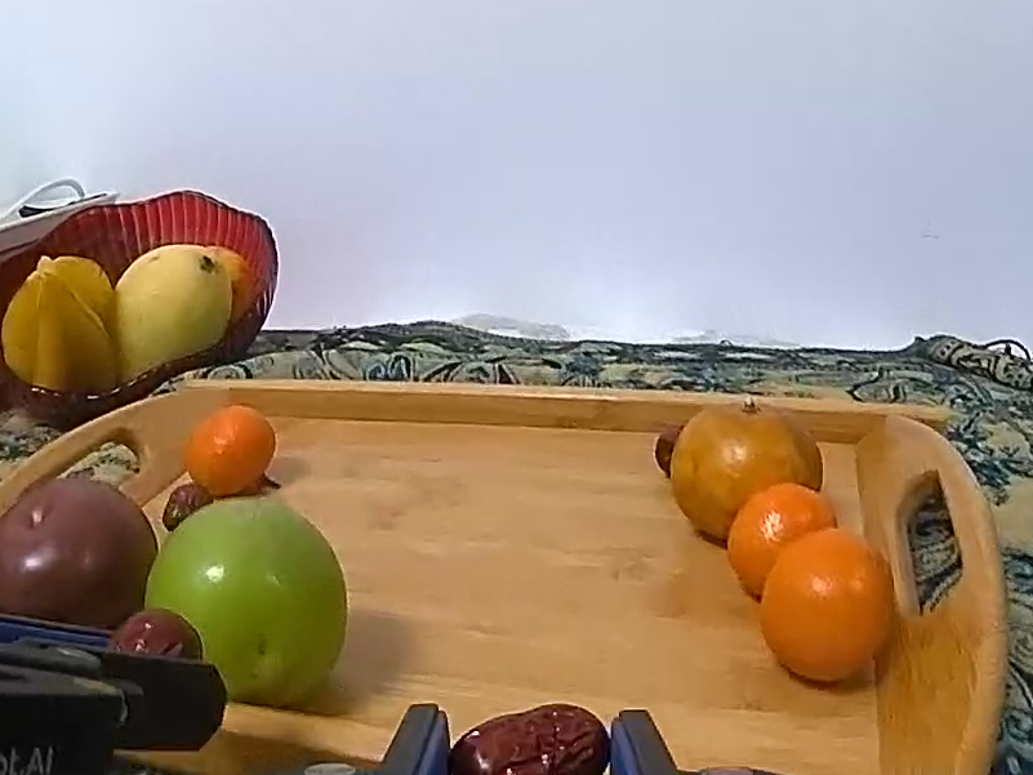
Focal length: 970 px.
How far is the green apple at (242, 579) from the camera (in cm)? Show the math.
Actual size ≈ 5.9 cm
Endpoints: (186, 517), (329, 673)
Size in pixels = √((329 − 186)² + (673 − 517)²) = 212 px
Depth = focal length × actual size ÷ size in pixels = 970 × 5.9 ÷ 212 = 27.0 cm
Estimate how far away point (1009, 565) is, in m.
0.329
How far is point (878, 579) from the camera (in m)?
0.252
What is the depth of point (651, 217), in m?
0.702
